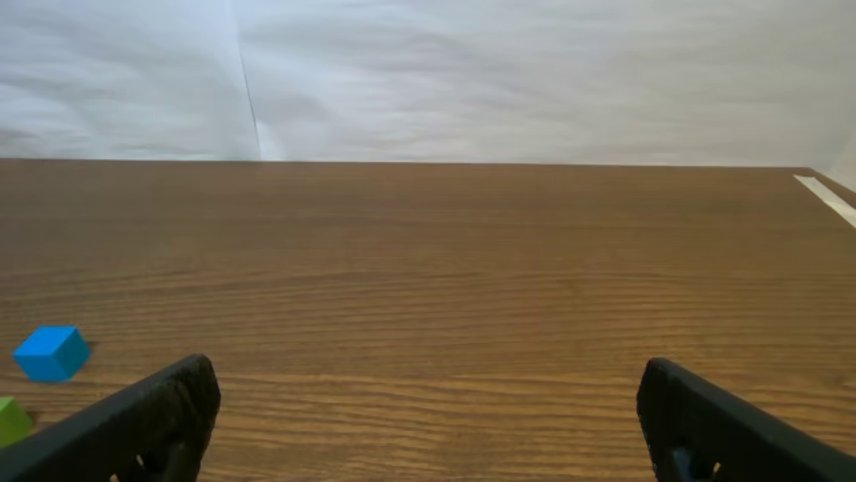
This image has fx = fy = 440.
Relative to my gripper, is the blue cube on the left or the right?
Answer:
Left
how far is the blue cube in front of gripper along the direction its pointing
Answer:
5.7 in
